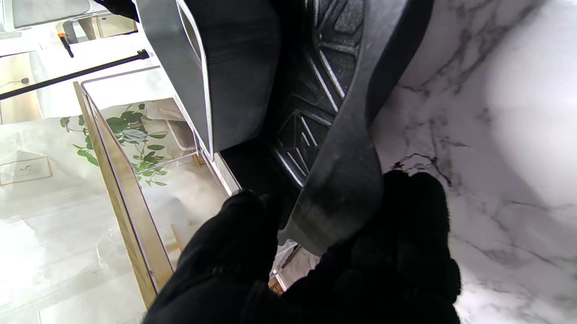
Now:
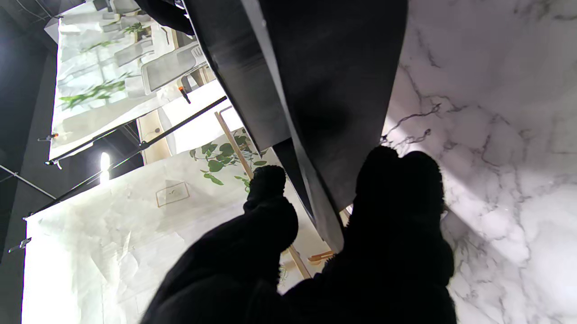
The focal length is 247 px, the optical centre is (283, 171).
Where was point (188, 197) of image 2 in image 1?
[49, 177]
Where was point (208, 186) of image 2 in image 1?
[81, 167]
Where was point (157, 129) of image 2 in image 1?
[26, 80]
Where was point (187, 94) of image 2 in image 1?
[70, 45]
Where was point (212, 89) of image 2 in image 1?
[106, 47]
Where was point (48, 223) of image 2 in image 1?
out of view
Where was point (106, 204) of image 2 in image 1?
out of view
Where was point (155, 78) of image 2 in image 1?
[24, 12]
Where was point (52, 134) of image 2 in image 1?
out of view
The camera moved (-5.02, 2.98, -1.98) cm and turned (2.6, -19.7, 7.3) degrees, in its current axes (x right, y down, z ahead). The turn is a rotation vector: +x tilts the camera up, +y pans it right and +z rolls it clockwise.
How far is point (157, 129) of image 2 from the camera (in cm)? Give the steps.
In image 1: (26, 80)
Lens distortion: too large to triangulate
Depth ≈ 276.9 cm
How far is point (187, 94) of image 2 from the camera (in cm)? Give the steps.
In image 1: (70, 45)
Lens distortion: small
Without the rotation = (70, 45) rotated by (-2.6, 19.7, -7.3) degrees = (180, 99)
Parallax in x = 180 - 187 = -7 px, too small to triangulate
Depth ≈ 150.8 cm
